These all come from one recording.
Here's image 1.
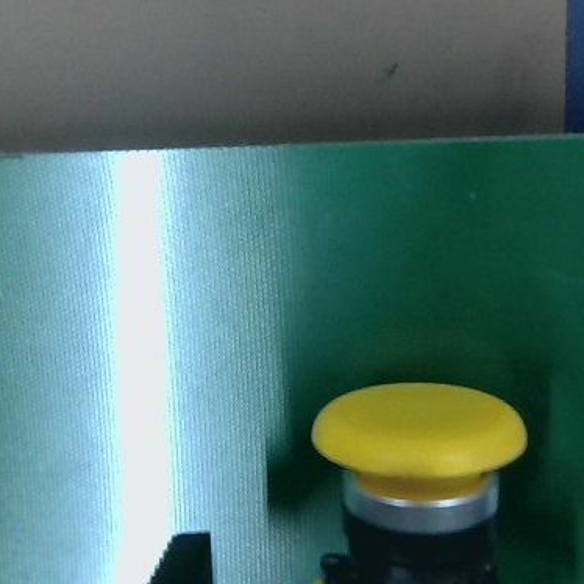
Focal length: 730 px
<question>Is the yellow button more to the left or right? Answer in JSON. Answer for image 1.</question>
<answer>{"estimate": "right"}</answer>
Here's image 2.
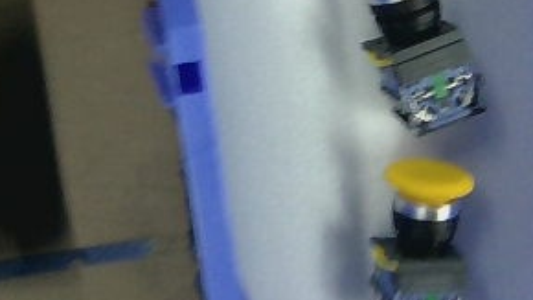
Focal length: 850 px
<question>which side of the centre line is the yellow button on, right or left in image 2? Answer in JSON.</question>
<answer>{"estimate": "right"}</answer>
